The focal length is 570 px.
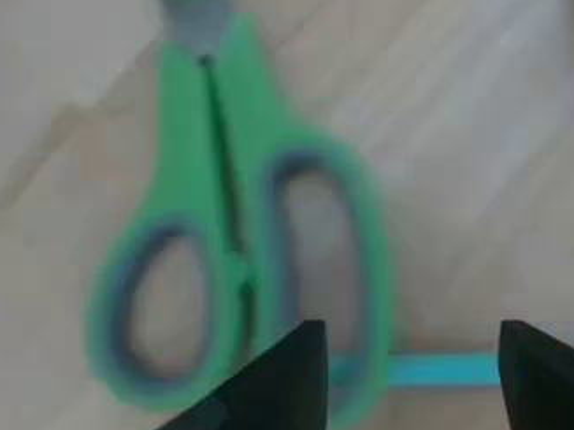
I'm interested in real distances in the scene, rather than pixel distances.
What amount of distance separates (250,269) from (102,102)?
59mm

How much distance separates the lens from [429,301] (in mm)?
139

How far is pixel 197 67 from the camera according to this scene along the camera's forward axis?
0.460 ft

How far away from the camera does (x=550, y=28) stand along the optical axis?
141 mm

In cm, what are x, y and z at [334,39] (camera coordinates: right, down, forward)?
(1.3, -4.5, 14.8)

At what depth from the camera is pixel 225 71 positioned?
13.9 centimetres

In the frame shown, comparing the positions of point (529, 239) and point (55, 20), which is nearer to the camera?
point (529, 239)

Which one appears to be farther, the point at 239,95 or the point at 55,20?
the point at 55,20

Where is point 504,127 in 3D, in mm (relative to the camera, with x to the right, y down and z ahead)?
(56, -23, 140)

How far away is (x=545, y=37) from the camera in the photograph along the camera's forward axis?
0.141m

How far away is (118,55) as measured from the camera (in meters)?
0.154

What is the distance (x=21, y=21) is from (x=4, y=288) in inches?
2.69

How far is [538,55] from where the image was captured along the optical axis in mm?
141

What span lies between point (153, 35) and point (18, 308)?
0.252 feet

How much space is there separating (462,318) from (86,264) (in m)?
0.095

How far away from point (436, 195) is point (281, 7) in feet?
0.205

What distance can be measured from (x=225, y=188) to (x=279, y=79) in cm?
3.2

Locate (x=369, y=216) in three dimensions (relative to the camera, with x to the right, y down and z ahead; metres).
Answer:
(0.020, 0.000, 0.133)

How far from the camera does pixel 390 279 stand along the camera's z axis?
14.0 cm

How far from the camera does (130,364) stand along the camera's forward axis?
14.5 centimetres
